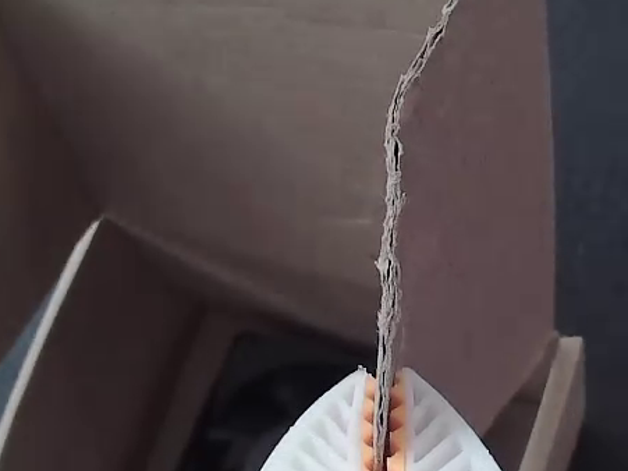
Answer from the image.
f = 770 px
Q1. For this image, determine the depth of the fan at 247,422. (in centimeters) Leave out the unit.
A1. 29.5

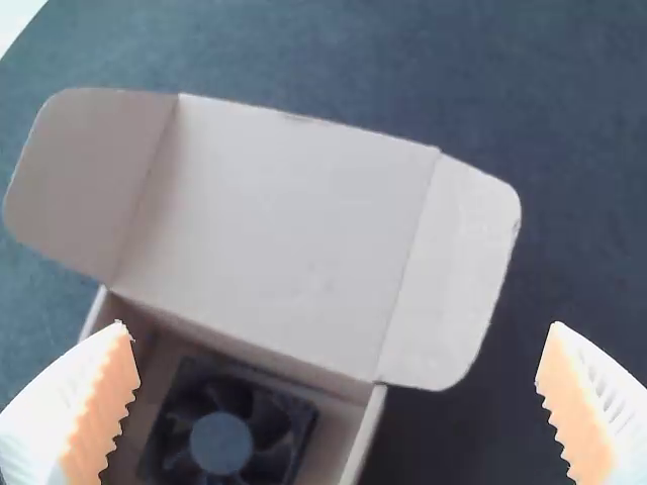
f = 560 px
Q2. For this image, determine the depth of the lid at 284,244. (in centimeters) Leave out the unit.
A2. 29.4

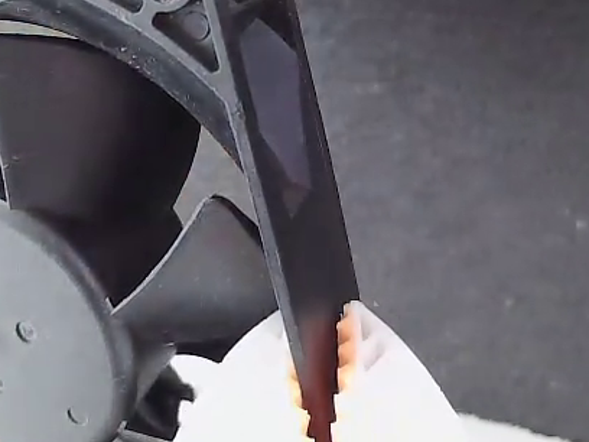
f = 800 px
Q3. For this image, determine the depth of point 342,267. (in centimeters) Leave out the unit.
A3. 15.0

